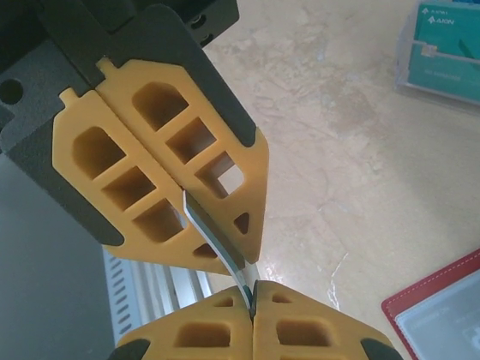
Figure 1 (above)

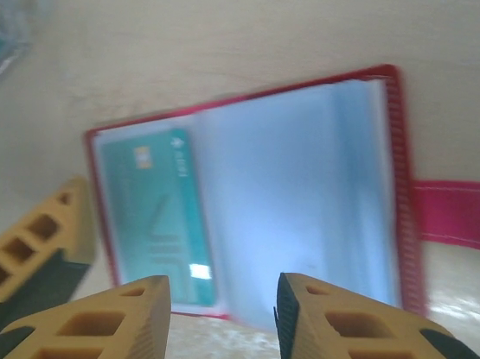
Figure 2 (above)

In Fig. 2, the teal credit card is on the left.
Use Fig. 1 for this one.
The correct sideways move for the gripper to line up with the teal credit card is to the right.
